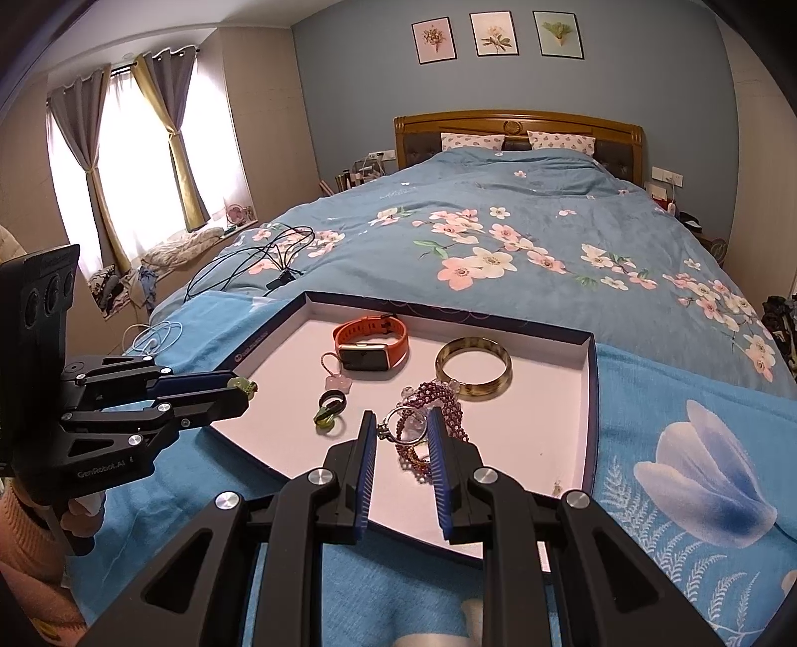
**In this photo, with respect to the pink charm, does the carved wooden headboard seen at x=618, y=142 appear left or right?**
right

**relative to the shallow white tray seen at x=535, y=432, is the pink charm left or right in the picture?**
left

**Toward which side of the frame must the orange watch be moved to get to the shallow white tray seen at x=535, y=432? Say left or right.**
right

